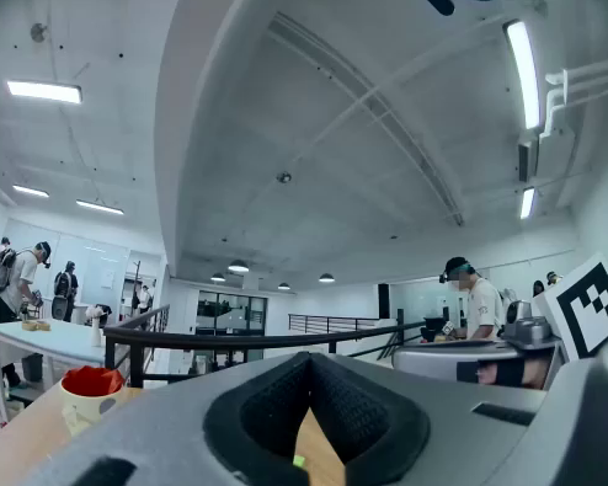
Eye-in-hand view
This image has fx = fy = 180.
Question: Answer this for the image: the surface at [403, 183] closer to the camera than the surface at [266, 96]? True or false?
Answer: False.

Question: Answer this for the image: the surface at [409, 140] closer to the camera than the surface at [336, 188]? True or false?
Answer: True.

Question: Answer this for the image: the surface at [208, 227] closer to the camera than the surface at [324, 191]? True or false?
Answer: False.

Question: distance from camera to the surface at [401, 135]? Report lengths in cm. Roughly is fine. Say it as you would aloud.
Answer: Two hundred twenty-six centimetres.

